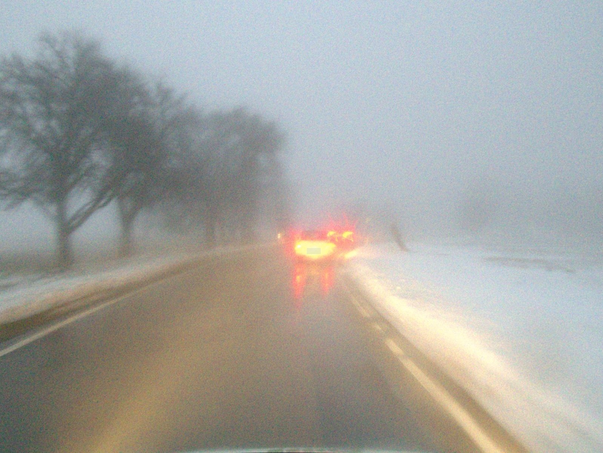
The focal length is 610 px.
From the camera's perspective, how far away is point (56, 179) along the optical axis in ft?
62.9

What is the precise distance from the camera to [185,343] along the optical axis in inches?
309

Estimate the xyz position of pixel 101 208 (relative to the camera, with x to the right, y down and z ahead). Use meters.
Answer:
(-7.97, -0.66, 24.05)

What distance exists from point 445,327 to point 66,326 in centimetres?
568

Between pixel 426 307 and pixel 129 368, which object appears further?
pixel 426 307

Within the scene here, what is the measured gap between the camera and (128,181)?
2076 cm

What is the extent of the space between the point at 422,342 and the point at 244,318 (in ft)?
9.73

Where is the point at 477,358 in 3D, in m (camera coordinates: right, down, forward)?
(2.07, 1.48, 7.23)

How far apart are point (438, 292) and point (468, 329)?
6.20 metres

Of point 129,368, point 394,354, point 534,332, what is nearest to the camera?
point 129,368

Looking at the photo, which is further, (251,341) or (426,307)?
(426,307)

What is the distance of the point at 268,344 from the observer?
7.81 m

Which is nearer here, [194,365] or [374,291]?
[194,365]

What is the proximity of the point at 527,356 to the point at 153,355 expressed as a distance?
169 inches

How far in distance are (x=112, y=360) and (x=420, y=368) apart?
341 centimetres

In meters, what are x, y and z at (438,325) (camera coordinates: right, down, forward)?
(2.07, 1.43, 9.31)

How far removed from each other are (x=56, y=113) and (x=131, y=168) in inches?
120

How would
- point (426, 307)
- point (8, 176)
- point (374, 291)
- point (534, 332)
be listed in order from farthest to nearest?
point (8, 176) > point (374, 291) > point (426, 307) > point (534, 332)

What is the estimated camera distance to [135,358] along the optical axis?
6.83 m

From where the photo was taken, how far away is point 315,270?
26.1m

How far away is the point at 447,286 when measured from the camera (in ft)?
53.4

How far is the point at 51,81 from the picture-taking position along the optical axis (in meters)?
20.1

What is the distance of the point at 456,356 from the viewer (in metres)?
7.51
